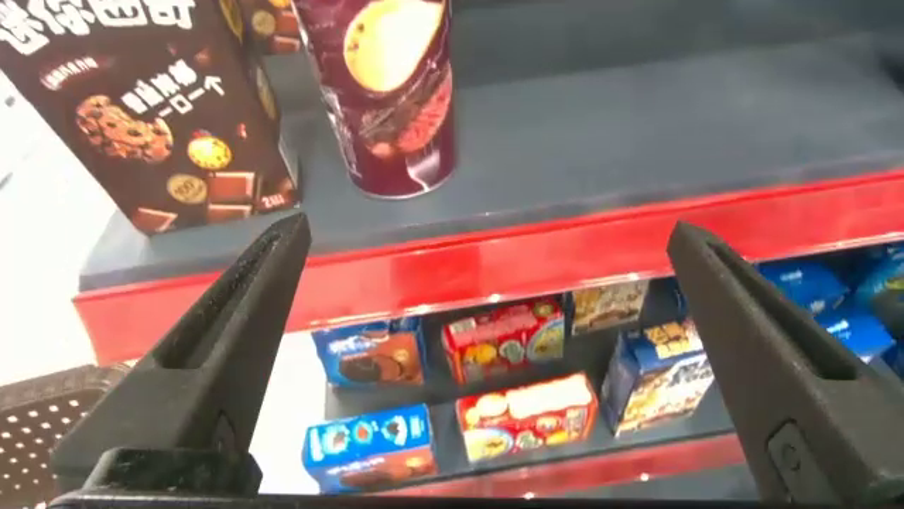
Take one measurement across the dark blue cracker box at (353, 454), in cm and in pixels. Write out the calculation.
Actual size ~ 13.6 cm
Edge pixels: (304, 464), (431, 440)
Size in the image = sqrt((431 - 304)**2 + (464 - 440)**2) = 129 px
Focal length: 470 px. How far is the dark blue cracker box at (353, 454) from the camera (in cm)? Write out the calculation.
Depth = focal length * actual size / size in the image = 470 * 13.6 / 129 = 49.6 cm
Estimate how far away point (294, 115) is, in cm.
31.9
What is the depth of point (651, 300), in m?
0.682
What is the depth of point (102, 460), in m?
0.062
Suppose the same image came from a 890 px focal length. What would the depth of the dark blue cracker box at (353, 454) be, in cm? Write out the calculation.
Depth = focal length * actual size / size in the image = 890 * 13.6 / 129 = 93.8 cm
